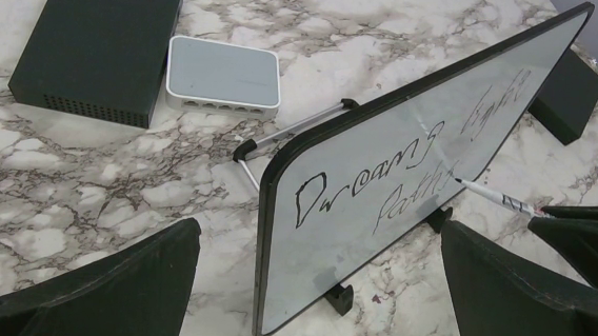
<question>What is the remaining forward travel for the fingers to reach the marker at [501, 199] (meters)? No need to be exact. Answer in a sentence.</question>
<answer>The approach depth from the fingertips to the marker at [501, 199] is about 0.13 m.</answer>
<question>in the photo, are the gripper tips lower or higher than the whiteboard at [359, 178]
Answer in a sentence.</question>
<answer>The gripper tips are lower in the photo.</answer>
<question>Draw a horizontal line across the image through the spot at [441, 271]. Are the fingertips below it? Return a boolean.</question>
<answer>False.</answer>
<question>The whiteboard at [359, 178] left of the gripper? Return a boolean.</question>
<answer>False</answer>
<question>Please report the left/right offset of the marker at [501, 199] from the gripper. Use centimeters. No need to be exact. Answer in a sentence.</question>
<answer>Centering the tool tip on the marker at [501, 199] calls for a sideways translation of 15 cm to the right.</answer>
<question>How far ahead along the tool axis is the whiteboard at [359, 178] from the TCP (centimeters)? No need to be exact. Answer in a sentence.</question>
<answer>The gripper's remaining advance to be level with the whiteboard at [359, 178] is 6 cm.</answer>
